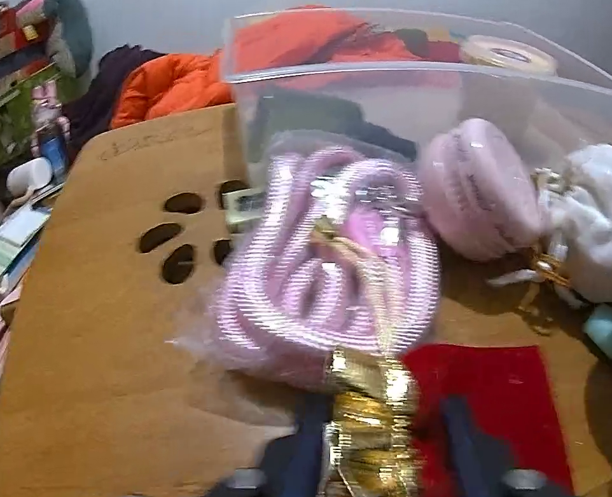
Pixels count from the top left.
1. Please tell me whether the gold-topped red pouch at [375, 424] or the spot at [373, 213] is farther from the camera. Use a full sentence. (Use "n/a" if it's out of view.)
Measured from the camera, the farther of the gold-topped red pouch at [375, 424] and the spot at [373, 213] is the spot at [373, 213].
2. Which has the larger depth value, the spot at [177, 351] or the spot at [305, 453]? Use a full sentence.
Of the spot at [177, 351] and the spot at [305, 453], the one with the larger depth is the spot at [177, 351].
